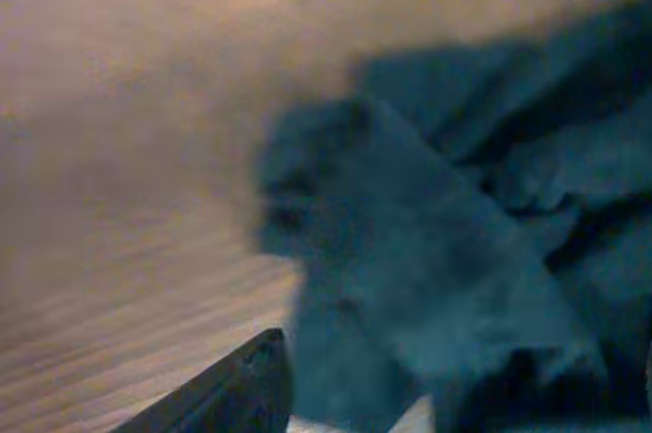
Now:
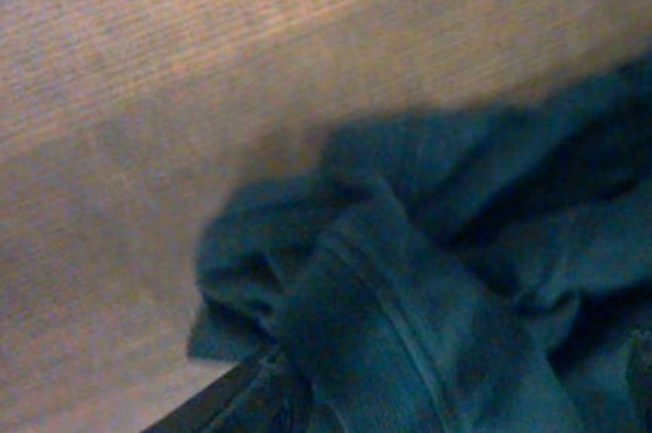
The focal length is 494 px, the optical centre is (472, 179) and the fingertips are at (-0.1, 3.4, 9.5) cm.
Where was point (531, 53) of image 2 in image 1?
out of view
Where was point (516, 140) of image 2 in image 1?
[526, 69]
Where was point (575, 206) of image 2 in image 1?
[577, 126]
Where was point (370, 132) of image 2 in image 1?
[400, 62]
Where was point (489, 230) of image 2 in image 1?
[497, 149]
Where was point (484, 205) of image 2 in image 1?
[495, 126]
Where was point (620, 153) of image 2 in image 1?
[619, 81]
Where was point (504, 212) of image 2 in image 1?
[513, 132]
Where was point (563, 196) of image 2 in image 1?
[566, 117]
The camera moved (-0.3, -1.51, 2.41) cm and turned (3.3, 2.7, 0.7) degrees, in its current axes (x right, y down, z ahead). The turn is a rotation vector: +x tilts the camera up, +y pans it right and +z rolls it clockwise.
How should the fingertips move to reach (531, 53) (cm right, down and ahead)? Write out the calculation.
In image 1: out of view, so can't triangulate
Depth by eye ≈ 14.4 cm
Right of the camera = (x − centre x) × depth ÷ focal length = (531 − 472) × 14.4 ÷ 494 = 1.7 cm
Down from the camera = (y − centre y) × depth ÷ focal length = (53 − 179) × 14.4 ÷ 494 = -3.7 cm
Offset = (right, down, depth) − fingertips = (1.7, -3.7, 14.4) − (-0.1, 3.4, 9.5) = (1.8, -7.1, 4.9) cm
If I closed now, would that point be between the fingertips? no
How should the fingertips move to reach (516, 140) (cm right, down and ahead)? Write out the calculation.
In image 1: (526, 69)
Lens distortion: small
Without the rotation = (526, 69) rotated by (-3.3, -2.7, -0.7) degrees = (501, 98)
Parallax in y = 98 − 140 = -42 px
Pixels from centre = 98 − 179 = -81 px
Depth = (focal length × move down − pixels from centre × move ahead) ÷ parallax = (494 × (-1.51) − (-81) × 2.41) ÷ (-42) = (-745.94 − (-195.21)) ÷ (-42) = -550.73 ÷ (-42) = 13.1 cm
Right of the camera = (x − centre x) × depth ÷ focal length = (516 − 472) × 13.1 ÷ 494 = 1.2 cm
Down from the camera = (y − centre y) × depth ÷ focal length = (140 − 179) × 13.1 ÷ 494 = -1.0 cm
Offset = (right, down, depth) − fingertips = (1.2, -1.0, 13.1) − (-0.1, 3.4, 9.5) = (1.3, -4.4, 3.6) cm
If I closed now, would that point be between the fingertips? no
